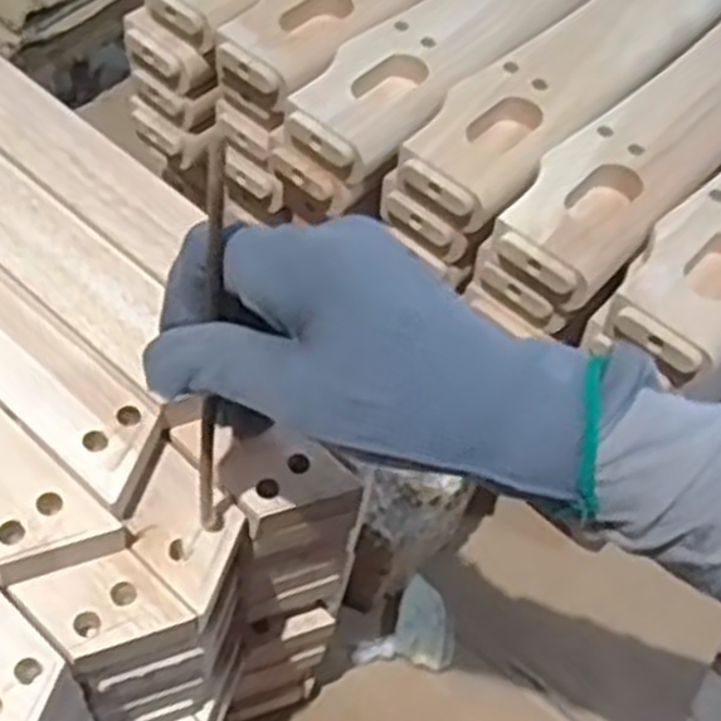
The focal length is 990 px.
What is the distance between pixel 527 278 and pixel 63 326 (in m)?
0.271

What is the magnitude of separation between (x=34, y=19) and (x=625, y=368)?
0.716 m

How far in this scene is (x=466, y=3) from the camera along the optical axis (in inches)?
26.91

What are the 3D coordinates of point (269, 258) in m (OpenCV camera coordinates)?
(-0.026, -0.029, 0.283)

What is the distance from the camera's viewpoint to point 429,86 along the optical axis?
2.079 ft

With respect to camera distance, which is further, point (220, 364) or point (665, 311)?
point (665, 311)

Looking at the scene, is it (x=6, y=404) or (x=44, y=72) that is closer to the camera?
(x=6, y=404)

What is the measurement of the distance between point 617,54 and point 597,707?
42.7 centimetres

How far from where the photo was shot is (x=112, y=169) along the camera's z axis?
1.575ft

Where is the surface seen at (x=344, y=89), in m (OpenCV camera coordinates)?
(-0.011, -0.167, 0.618)

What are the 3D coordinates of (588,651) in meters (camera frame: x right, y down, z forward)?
(0.150, 0.193, 0.666)

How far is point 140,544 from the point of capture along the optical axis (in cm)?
38.5

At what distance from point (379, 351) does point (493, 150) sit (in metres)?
0.353

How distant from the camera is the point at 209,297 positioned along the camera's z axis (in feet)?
0.986

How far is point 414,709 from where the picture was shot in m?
0.632

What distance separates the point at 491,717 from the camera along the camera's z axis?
635 mm

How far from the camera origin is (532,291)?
1.889 feet

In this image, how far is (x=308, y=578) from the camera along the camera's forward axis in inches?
18.93

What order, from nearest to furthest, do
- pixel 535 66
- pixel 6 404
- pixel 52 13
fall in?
1. pixel 6 404
2. pixel 535 66
3. pixel 52 13

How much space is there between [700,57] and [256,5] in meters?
0.297

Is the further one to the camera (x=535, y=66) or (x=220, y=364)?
(x=535, y=66)

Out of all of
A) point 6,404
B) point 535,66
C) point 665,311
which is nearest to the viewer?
point 6,404

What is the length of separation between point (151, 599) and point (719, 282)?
39.4 cm
